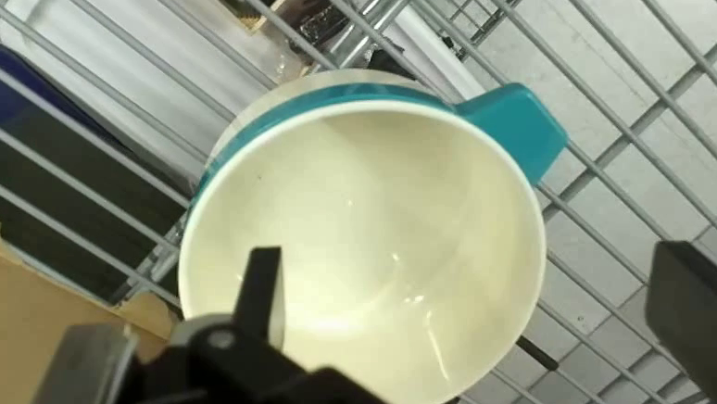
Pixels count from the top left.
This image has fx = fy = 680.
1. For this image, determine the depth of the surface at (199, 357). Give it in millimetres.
108
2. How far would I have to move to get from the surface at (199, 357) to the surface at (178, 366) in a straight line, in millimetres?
6
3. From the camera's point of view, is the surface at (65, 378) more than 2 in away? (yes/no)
Yes
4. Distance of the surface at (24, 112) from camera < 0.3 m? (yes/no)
No
